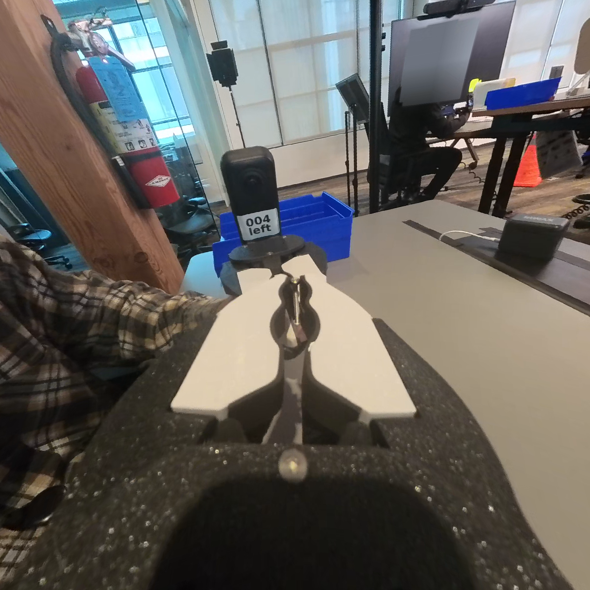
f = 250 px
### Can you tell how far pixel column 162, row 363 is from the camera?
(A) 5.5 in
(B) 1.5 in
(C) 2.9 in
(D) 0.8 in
(C) 2.9 in

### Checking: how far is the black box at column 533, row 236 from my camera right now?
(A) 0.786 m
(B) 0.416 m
(B) 0.416 m

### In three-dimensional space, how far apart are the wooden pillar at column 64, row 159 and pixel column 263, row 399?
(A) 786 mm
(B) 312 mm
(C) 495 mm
(A) 786 mm

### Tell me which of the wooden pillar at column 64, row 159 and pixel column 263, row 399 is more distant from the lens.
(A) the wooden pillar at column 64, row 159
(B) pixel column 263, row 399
(A) the wooden pillar at column 64, row 159

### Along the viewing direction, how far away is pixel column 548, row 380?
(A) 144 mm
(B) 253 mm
(B) 253 mm

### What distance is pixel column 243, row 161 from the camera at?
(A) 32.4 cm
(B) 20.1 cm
(B) 20.1 cm

